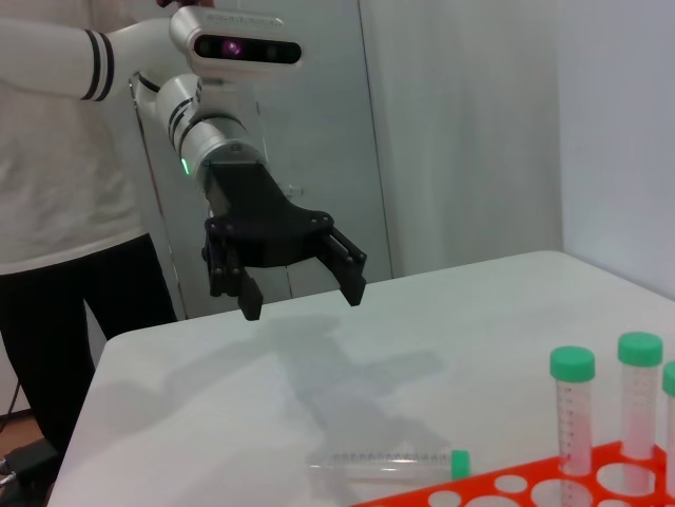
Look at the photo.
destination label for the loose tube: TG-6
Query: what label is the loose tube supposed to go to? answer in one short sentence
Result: the loose tube should go to TG-6.
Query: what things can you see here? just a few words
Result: robot arm, capped tubes, red rack, white table, person
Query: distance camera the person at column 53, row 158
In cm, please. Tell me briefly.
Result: 111.3 centimeters.
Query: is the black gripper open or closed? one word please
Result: open
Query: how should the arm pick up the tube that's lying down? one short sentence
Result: grip it gently around the middle of its clear body so it doesn't roll or get crushed.
